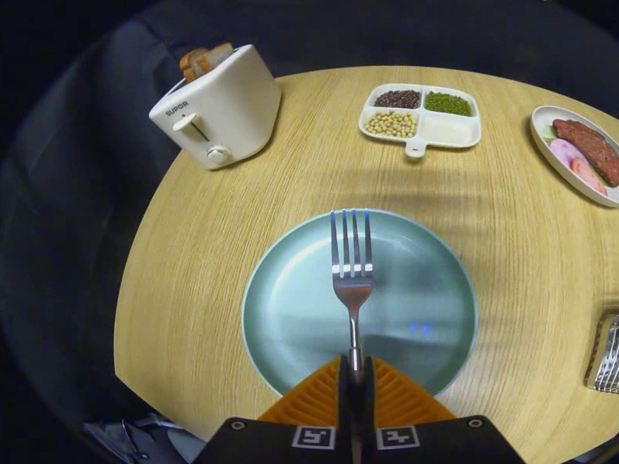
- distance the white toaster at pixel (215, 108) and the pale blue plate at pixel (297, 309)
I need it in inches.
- Approximately 11.4 inches.
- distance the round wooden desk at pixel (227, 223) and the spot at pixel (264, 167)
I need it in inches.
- Approximately 4.2 inches.
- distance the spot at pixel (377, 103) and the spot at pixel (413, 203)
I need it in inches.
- Approximately 8.7 inches.
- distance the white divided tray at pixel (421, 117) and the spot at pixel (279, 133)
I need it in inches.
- Approximately 8.8 inches.
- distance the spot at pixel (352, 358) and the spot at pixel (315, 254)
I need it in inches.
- Approximately 5.7 inches.
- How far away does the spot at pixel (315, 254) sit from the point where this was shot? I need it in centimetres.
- It's 25.5 centimetres away.
